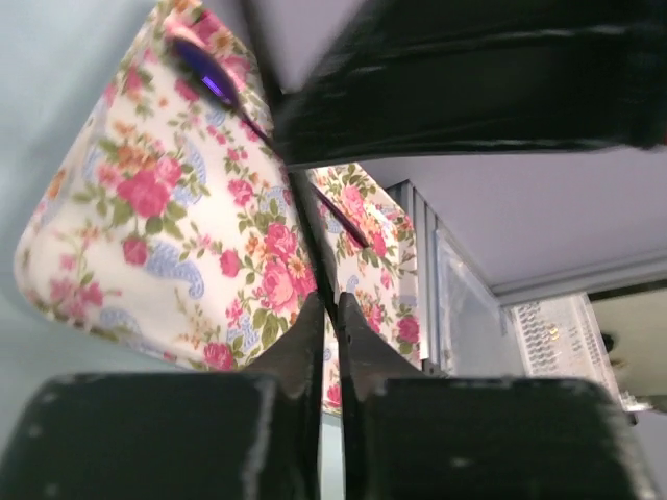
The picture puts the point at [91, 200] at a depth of 6.9 inches.
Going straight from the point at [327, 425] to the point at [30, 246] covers 4.9 inches.
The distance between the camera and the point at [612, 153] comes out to 17.0 inches.
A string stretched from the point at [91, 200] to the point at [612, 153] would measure 19.1 inches.
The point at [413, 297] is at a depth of 15.1 inches.
